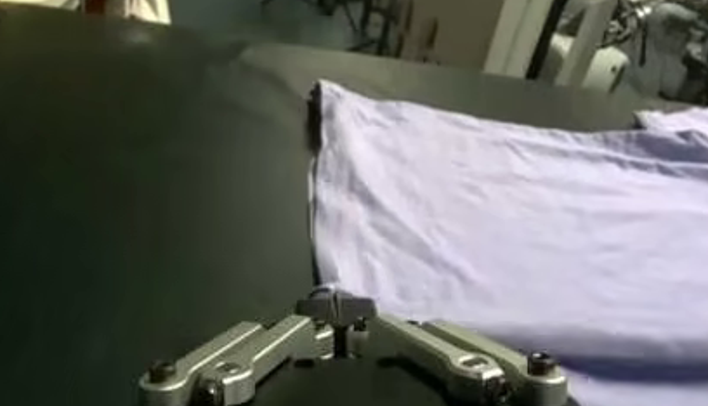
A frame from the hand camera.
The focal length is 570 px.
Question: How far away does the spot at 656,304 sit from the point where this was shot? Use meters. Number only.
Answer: 0.325

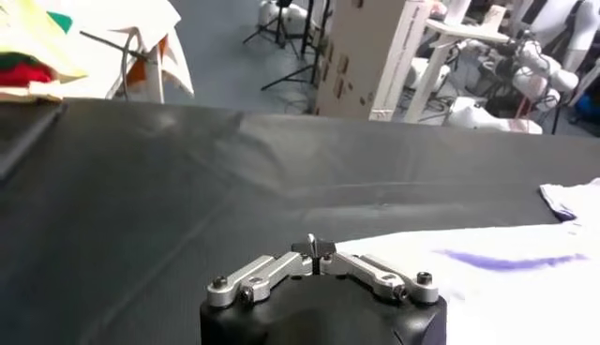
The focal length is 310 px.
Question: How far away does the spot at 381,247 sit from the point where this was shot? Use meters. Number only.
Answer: 0.284

